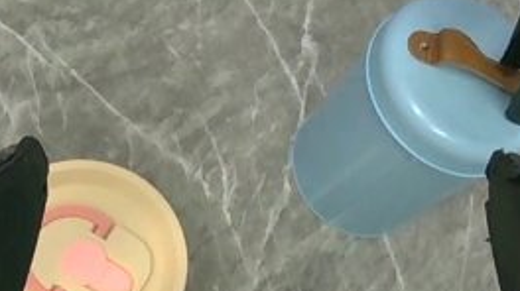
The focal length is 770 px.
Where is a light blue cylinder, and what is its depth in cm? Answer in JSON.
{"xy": [408, 128], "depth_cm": 41.2}
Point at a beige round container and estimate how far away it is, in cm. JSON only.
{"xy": [107, 280], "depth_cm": 41.1}
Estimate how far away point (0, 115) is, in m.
0.499
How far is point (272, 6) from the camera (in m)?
0.606
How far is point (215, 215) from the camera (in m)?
0.516
